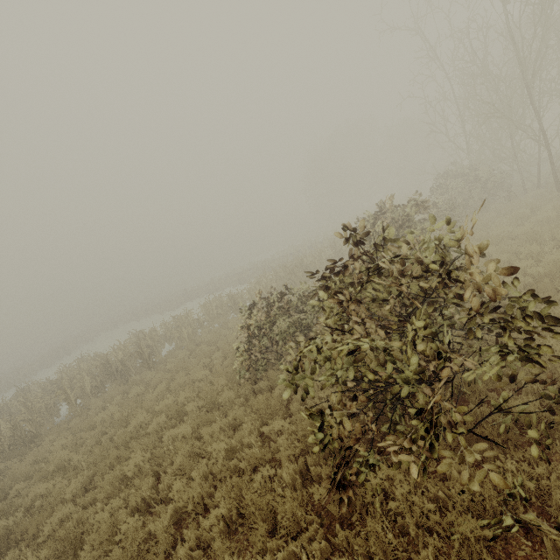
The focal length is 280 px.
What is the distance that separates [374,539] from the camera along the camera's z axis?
134 inches

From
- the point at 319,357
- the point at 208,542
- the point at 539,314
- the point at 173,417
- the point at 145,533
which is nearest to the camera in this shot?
the point at 539,314

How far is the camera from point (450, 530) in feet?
10.6

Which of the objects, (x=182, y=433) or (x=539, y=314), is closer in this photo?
(x=539, y=314)

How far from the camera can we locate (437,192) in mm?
17422

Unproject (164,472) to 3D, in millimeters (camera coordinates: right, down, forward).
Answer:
(-2743, 4579, 6676)

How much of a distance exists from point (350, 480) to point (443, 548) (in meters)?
1.21

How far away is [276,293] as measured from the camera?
353 inches

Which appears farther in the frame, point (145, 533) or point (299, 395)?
point (299, 395)

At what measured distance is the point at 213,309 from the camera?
18.5 m

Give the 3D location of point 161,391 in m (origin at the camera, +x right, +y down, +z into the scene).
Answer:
(-4.56, 4.29, 10.76)

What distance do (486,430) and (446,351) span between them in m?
1.95

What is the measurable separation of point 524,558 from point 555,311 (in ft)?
15.9

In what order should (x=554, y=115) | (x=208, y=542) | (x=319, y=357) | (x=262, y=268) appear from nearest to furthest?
(x=319, y=357), (x=208, y=542), (x=262, y=268), (x=554, y=115)

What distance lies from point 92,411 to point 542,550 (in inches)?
561

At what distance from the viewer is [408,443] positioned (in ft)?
9.64

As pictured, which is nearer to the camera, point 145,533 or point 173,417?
point 145,533

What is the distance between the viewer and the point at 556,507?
3182 mm

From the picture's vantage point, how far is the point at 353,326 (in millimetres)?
3955

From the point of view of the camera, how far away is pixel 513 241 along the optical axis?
35.7 feet
